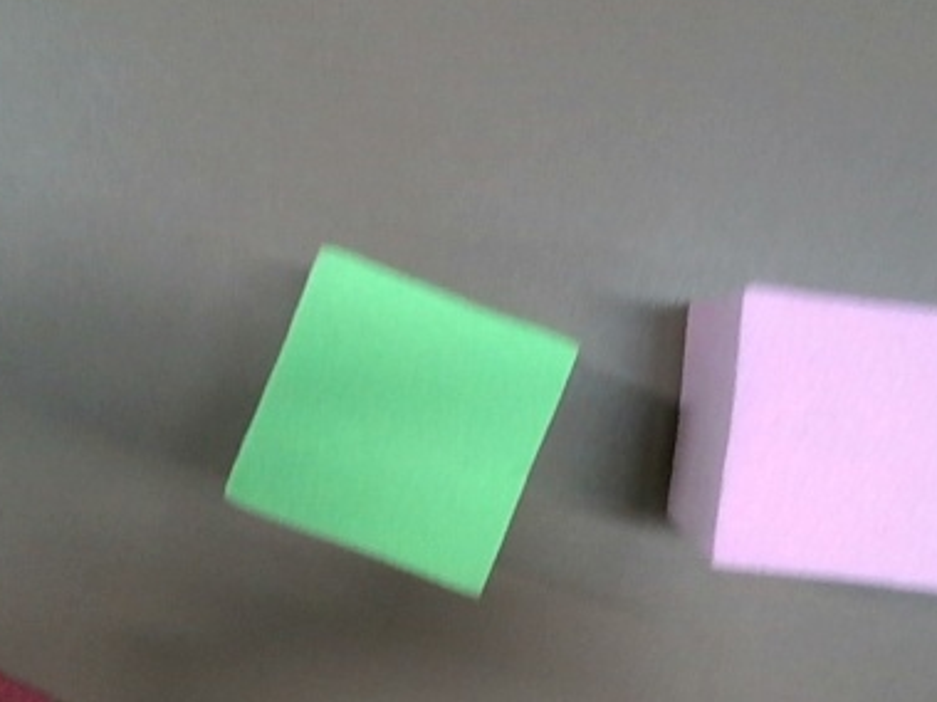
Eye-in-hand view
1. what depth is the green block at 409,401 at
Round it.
about 8 inches
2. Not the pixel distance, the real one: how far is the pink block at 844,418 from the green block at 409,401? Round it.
about 3 inches
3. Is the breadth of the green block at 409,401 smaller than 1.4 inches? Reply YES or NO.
NO
